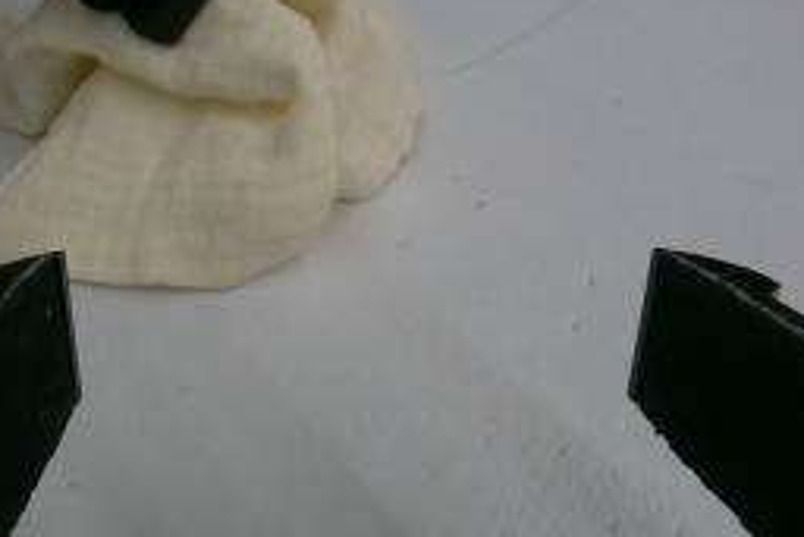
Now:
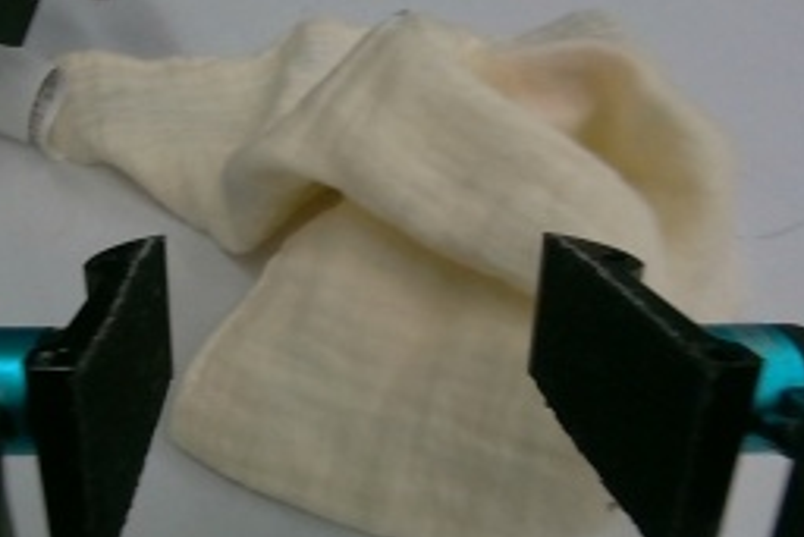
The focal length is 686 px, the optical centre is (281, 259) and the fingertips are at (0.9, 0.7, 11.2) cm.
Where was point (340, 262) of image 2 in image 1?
[103, 104]
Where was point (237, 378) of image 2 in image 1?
[29, 197]
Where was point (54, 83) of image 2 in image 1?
out of view
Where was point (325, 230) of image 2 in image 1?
[89, 88]
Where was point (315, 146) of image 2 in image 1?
[68, 24]
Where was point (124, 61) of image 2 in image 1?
out of view
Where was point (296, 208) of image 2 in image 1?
[70, 85]
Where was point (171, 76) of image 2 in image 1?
out of view
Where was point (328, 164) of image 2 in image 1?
[81, 37]
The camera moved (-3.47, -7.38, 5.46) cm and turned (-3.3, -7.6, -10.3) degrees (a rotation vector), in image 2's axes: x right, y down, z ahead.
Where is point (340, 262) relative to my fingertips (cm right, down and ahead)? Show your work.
Match in image 1: (103, 104)
Lens distortion: small
Corrected for the turn = (103, 104) rotated by (3.3, 7.6, 10.3) degrees = (229, 45)
Disparity in y = 45 − 262 = -217 px
Pixels from centre = 45 − 259 = -214 px
Depth = (focal length × move down − pixels from centre × move ahead) / disparity = (686 × (-7.38) − (-214) × 5.46) / (-217) = (-5062.68 − (-1168.44)) / (-217) = -3894.24 / (-217) = 17.9 cm
Right of the camera = (x − centre x) × depth / focal length = (340 − 281) × 17.9 / 686 = 1.5 cm
Down from the camera = (y − centre y) × depth / focal length = (262 − 259) × 17.9 / 686 = 0.1 cm
From the fingertips = (right, down, depth) − fingertips = (1.5, 0.1, 17.9) − (0.9, 0.7, 11.2) = (0.6, -0.6, 6.7) cm
Would closing now pinch that exact spot? no
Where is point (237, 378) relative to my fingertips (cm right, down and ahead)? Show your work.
Match in image 1: (29, 197)
Lens distortion: small
Corrected for the turn = (29, 197) rotated by (3.3, 7.6, 10.3) degrees = (144, 125)
Disparity in y = 125 − 378 = -253 px
Pixels from centre = 125 − 259 = -134 px
Depth = (focal length × move down − pixels from centre × move ahead) / disparity = (686 × (-7.38) − (-134) × 5.46) / (-253) = (-5062.68 − (-731.64)) / (-253) = -4331.04 / (-253) = 17.1 cm
Right of the camera = (x − centre x) × depth / focal length = (237 − 281) × 17.1 / 686 = -1.1 cm
Down from the camera = (y − centre y) × depth / focal length = (378 − 259) × 17.1 / 686 = 3.0 cm
From the fingertips = (right, down, depth) − fingertips = (-1.1, 3.0, 17.1) − (0.9, 0.7, 11.2) = (-2.0, 2.3, 5.9) cm
Would closing now pinch that exact spot? no
